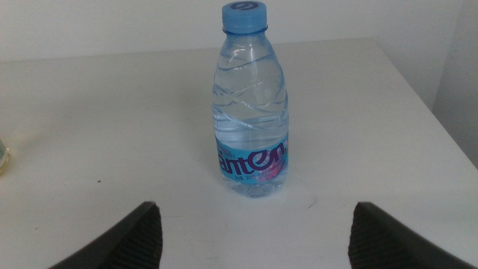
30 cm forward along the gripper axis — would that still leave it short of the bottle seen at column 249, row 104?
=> no
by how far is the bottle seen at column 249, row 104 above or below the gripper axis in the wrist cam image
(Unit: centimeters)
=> up 0.3 cm
